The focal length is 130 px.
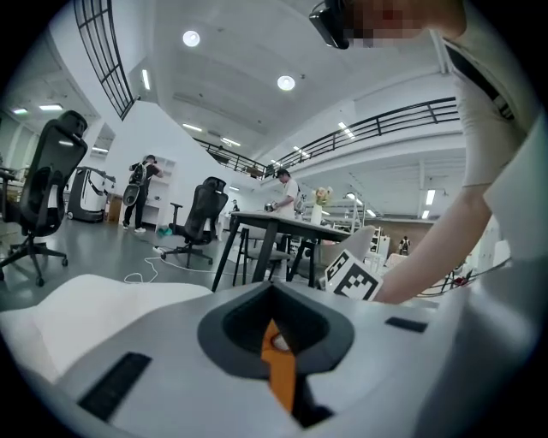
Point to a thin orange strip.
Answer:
[279,372]

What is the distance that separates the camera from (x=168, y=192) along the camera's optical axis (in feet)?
9.307

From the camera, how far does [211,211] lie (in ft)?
5.036

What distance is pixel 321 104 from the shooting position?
138.64 inches

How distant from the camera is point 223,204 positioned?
1.703 metres

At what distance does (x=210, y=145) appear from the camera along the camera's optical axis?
15.888ft

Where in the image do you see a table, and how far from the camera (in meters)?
(274, 224), 0.554 meters

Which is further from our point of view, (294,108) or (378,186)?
(294,108)

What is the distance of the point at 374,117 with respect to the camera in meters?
2.101

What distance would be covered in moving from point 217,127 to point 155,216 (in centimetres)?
645.8

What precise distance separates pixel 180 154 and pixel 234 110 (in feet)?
13.878

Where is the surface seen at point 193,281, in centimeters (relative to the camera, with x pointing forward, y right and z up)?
(111.3, -80.2, -62.3)

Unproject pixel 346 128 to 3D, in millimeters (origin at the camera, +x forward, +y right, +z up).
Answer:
(2811, 1979, 2474)

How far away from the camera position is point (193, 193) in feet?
10.904

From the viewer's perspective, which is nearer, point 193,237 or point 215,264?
point 193,237

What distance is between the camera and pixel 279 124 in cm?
557.1

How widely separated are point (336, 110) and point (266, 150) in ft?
12.925

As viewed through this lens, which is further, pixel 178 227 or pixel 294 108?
pixel 294 108

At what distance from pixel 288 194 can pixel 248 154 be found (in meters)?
8.152
